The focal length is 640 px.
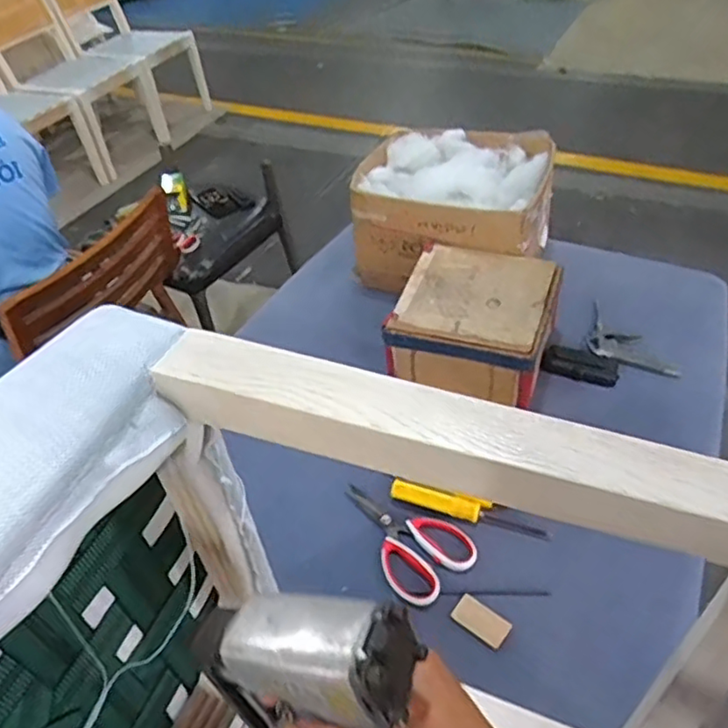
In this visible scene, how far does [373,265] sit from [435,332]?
26.5 cm

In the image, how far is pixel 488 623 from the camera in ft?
2.327

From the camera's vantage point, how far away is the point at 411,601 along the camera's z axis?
73.0cm

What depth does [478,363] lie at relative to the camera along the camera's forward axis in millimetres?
873

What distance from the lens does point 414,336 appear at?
35.03 inches

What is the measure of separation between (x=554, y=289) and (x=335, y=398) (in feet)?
2.286

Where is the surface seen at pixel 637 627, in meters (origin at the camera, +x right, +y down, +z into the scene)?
(0.297, 0.287, 0.695)

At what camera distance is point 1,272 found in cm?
134.3

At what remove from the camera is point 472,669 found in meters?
0.690

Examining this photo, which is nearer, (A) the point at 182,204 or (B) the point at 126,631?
(B) the point at 126,631

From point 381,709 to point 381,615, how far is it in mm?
39

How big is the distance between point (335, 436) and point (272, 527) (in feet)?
1.617

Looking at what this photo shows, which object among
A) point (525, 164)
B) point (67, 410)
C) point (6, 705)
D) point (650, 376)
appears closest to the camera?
point (67, 410)

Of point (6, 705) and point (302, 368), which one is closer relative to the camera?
point (302, 368)

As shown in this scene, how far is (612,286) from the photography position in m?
1.149

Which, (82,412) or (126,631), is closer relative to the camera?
(82,412)

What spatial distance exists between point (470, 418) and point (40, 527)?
22.4 cm

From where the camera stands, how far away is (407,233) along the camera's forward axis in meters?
1.035

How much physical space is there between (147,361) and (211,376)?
0.045 m

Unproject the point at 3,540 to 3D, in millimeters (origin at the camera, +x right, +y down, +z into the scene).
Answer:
(-172, 84, 309)

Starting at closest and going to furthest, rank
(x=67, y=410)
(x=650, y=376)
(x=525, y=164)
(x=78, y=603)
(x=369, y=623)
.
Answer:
(x=369, y=623) → (x=67, y=410) → (x=78, y=603) → (x=650, y=376) → (x=525, y=164)

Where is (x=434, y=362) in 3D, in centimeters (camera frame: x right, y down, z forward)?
(9.8, -0.3, 89.6)

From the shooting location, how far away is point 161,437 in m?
0.382
